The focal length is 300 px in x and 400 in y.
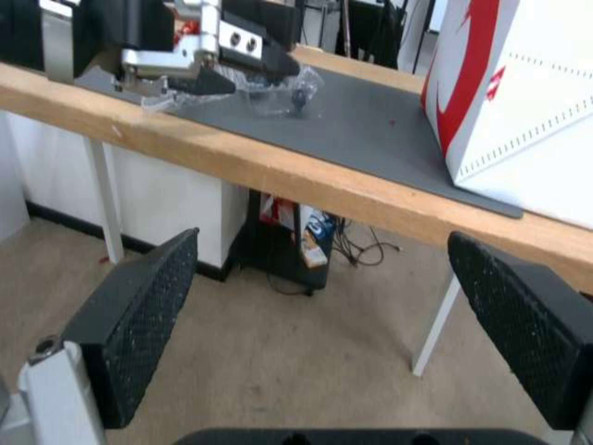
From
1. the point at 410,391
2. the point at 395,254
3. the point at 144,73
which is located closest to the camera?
the point at 144,73

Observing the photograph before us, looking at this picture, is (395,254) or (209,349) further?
(395,254)

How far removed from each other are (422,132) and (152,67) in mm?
360

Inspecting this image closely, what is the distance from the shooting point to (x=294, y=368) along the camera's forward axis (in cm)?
106.5

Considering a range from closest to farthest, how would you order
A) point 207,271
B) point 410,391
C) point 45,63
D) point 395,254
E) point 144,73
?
point 45,63
point 144,73
point 410,391
point 207,271
point 395,254

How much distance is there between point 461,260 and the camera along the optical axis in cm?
11.0

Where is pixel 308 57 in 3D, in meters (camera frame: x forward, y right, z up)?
(0.729, 0.029, 0.304)

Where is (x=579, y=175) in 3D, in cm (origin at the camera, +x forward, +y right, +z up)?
(26.8, 25.4, 3.3)

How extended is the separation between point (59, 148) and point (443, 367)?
5.644 ft

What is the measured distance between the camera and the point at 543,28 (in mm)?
237

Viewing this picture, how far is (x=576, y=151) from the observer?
0.26 meters

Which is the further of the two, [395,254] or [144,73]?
[395,254]

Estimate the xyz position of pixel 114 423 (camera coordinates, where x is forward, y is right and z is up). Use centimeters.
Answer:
(7.2, -4.4, -3.6)

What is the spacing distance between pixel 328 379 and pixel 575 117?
0.94m

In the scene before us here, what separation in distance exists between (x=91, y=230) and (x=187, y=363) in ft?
2.49

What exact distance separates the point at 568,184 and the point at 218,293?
115.8 cm

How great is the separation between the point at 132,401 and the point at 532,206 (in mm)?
344

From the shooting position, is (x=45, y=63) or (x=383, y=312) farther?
(x=383, y=312)

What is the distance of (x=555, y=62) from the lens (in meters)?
0.24

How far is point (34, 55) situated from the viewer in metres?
0.17

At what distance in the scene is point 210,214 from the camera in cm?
118.2

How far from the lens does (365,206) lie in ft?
0.88

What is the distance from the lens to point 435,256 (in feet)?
5.61
